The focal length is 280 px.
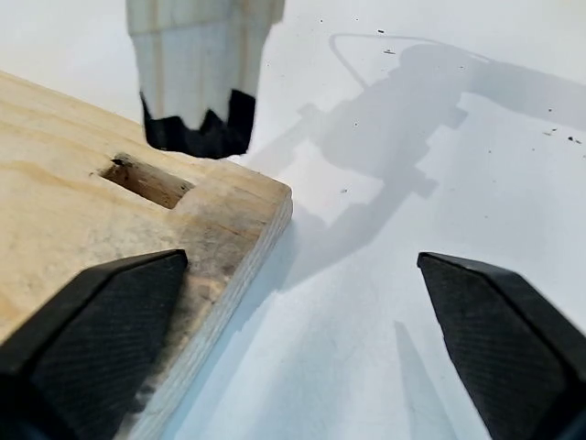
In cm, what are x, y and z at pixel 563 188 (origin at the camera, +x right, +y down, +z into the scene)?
(15.3, -3.0, 15.9)

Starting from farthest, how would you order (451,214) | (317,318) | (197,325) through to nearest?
1. (451,214)
2. (317,318)
3. (197,325)

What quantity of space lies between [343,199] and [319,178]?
2.0 cm

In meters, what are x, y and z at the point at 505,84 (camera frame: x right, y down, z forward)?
(0.160, -0.120, 0.214)

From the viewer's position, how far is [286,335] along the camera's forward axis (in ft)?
0.361

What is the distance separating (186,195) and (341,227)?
0.241ft

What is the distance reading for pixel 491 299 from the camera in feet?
0.210

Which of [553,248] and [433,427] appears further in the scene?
[553,248]

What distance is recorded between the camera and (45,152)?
4.75 inches

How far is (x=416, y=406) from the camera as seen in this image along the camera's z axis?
0.100m

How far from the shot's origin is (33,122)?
0.425 ft

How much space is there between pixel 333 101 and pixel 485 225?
12.6cm

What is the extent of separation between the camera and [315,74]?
0.689ft

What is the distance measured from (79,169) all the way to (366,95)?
0.180 metres

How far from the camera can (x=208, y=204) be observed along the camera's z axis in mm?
113

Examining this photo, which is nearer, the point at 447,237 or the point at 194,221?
the point at 194,221

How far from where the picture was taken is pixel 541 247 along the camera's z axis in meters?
0.137

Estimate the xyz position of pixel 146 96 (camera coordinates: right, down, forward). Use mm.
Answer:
(-42, -39, 76)

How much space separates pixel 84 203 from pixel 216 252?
5.4cm

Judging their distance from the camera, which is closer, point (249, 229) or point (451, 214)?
point (249, 229)

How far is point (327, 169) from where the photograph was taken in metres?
0.162

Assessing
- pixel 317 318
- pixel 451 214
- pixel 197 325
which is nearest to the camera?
pixel 197 325

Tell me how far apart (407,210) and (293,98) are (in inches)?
4.47
